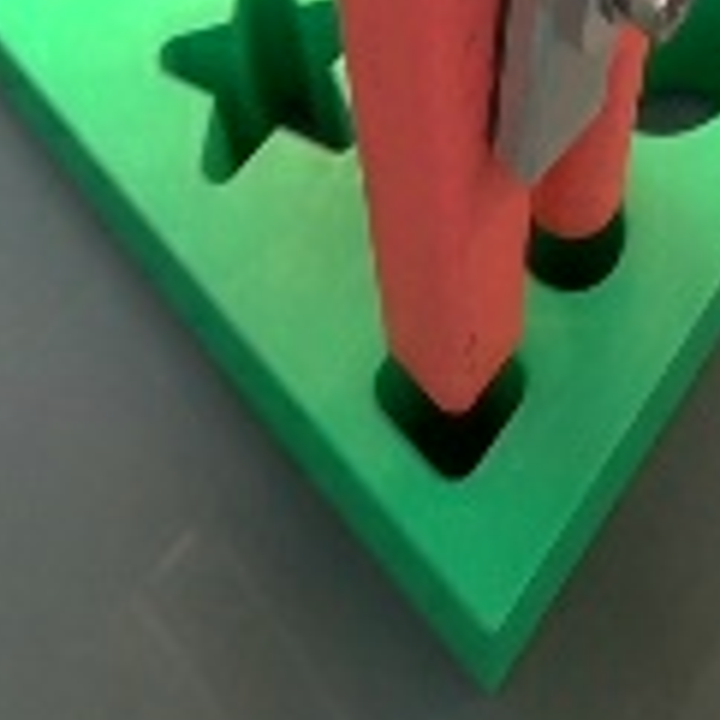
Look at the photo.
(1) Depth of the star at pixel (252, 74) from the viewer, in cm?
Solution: Around 25.8 cm.
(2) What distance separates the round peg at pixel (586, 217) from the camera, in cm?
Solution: Around 19.5 cm.
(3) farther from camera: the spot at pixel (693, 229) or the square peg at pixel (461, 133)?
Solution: The spot at pixel (693, 229).
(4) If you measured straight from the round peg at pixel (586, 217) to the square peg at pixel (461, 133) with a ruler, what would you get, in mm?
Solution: Around 70 mm.
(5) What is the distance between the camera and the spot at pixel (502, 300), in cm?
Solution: Around 17.6 cm.
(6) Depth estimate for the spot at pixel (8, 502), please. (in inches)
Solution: Around 10.1 in.
